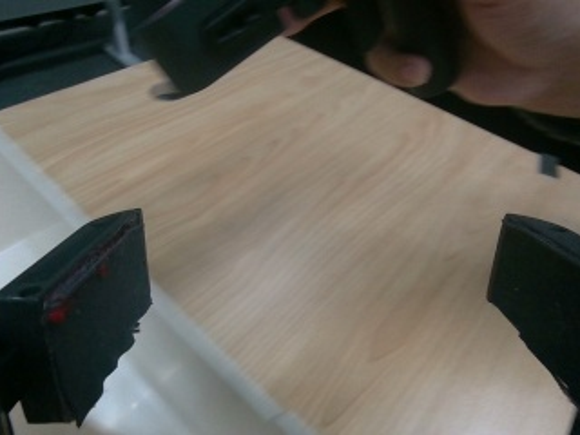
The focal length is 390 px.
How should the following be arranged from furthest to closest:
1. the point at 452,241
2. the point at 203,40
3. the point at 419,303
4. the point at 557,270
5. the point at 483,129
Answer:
the point at 483,129, the point at 452,241, the point at 419,303, the point at 203,40, the point at 557,270

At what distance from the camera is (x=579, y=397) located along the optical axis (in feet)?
0.232

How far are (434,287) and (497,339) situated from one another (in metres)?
0.060

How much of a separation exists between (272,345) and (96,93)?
39.4 centimetres

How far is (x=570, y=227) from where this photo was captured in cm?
40.3

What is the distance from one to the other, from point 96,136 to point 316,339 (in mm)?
324

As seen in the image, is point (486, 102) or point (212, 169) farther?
point (212, 169)

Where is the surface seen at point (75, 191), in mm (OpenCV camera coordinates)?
(-203, -25, 367)

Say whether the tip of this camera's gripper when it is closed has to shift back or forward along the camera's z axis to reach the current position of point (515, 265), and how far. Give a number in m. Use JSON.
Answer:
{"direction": "back", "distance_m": 0.027}

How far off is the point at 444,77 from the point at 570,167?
395mm

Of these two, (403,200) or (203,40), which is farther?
(403,200)

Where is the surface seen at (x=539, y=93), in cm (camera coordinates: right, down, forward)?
(11.8, -5.9, 18.8)

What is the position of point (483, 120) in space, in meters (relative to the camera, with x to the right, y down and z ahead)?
(0.263, -0.132, 0.539)

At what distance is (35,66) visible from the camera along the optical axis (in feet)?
5.615

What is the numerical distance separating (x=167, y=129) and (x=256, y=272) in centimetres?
22.3

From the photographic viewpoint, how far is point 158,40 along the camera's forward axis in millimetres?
107

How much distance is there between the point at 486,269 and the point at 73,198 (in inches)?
15.07

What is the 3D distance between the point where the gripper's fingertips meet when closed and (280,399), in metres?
0.182

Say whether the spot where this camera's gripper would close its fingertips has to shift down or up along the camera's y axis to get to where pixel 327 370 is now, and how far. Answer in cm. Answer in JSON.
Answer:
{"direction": "down", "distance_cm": 9.9}

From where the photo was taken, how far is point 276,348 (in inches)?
11.07

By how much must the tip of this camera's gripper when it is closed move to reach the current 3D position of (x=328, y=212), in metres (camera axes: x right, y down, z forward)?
(0.030, -0.012, 0.268)

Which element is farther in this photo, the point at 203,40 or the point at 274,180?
the point at 274,180

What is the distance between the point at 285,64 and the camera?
1.937 feet

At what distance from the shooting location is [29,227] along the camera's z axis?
307mm

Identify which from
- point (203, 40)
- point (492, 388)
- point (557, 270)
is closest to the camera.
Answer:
point (557, 270)

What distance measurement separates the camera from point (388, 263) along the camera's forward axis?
0.347 m

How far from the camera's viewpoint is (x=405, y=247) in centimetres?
36.2
